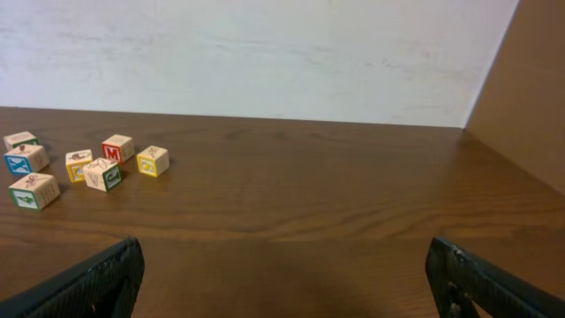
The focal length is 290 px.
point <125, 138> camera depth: 0.432 m.
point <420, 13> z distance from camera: 0.555 m.
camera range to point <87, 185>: 0.372 m.
